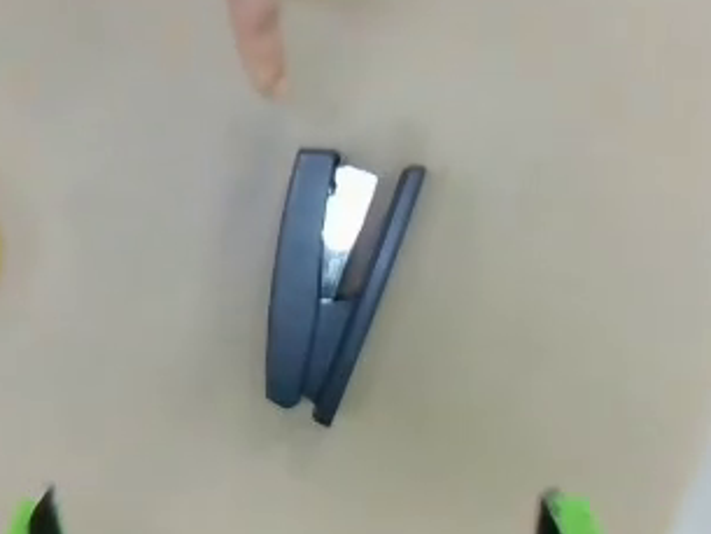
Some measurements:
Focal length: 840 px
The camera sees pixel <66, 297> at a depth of 39 cm.
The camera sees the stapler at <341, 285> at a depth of 37 cm.
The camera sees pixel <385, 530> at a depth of 40 cm.
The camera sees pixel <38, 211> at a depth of 39 cm.
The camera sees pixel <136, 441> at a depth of 40 cm.
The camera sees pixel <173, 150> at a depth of 39 cm.
